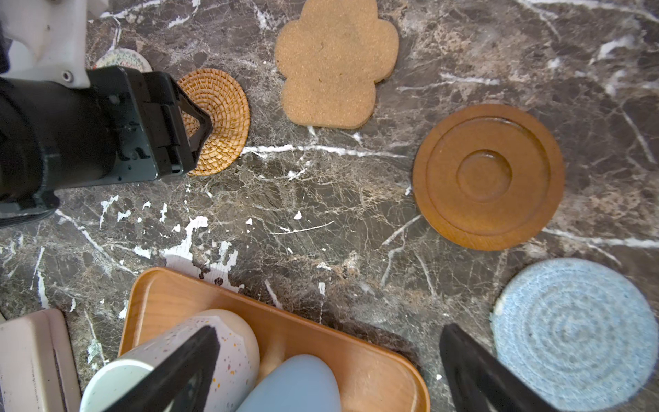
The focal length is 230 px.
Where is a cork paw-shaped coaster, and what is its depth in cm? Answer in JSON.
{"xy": [337, 47], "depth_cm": 21.5}
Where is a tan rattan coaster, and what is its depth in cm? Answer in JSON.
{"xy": [211, 88], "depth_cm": 24.3}
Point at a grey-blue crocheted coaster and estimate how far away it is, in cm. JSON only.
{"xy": [575, 329], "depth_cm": 17.6}
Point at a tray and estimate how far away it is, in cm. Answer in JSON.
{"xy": [381, 382], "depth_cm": 20.3}
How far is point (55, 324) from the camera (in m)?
0.270
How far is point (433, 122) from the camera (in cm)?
20.3
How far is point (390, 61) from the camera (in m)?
0.205
